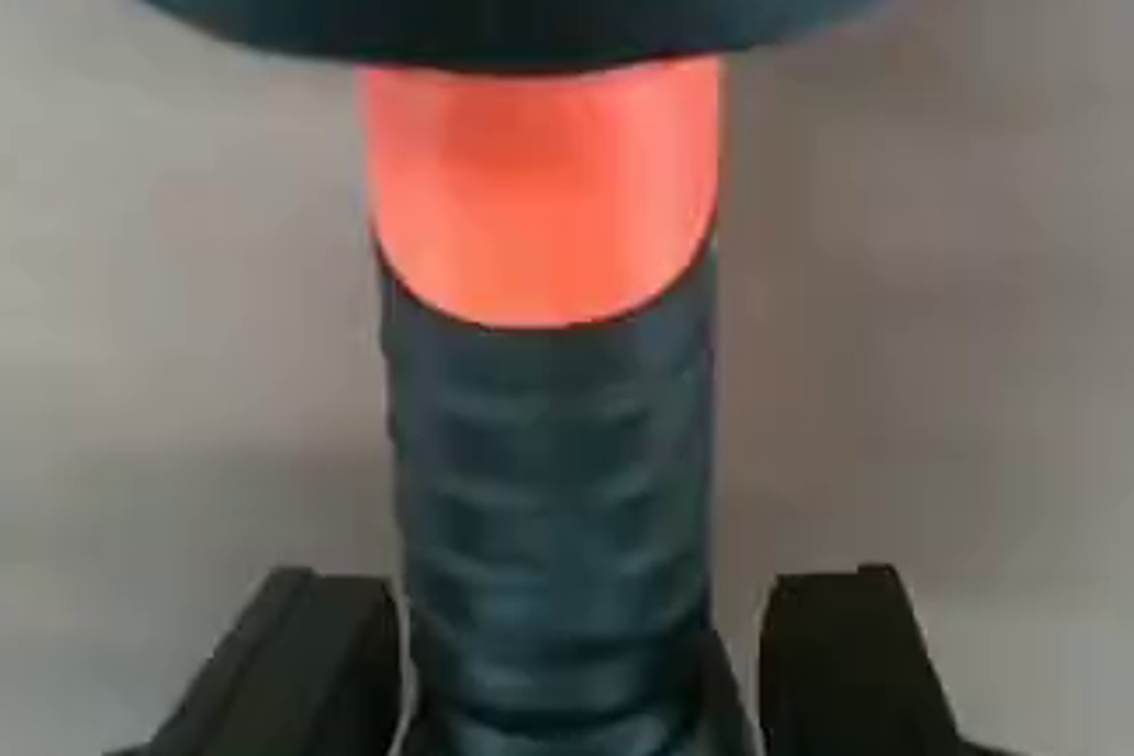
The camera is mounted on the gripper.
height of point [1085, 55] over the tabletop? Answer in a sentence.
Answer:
It's 0.000 m up.
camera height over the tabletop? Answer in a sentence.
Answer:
The camera is at 0.176 m.
